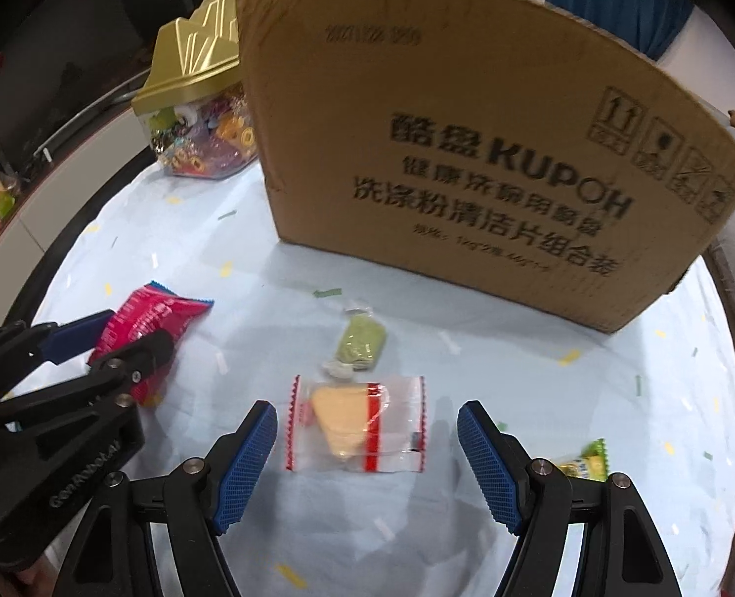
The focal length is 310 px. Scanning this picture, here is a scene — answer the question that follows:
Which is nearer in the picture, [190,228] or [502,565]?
[502,565]

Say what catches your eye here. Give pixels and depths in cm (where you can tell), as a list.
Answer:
- tablecloth [560, 401]: 13.3 cm
- cardboard box [487, 153]: 10.1 cm
- green candy [363, 344]: 14.4 cm
- clear-wrapped yellow snack [356, 423]

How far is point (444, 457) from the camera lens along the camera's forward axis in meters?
0.12

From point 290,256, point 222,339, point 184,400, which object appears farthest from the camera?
point 290,256

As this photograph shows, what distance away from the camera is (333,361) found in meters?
0.14

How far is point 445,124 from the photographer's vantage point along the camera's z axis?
0.320 ft

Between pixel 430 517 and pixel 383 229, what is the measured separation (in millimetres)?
140

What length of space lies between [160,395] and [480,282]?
7.42 inches

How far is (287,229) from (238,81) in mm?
149

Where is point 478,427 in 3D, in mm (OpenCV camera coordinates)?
(39, 45, 95)

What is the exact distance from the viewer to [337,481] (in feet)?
0.37

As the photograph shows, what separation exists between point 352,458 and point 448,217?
0.12m

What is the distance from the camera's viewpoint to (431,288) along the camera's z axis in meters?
0.17

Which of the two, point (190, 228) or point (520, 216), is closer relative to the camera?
point (520, 216)

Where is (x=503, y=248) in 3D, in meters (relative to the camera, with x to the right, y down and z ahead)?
(0.066, -0.025, 0.137)

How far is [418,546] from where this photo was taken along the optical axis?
9.7 centimetres

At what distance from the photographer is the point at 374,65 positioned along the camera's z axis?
85 mm

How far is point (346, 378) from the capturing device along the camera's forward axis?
0.14 meters
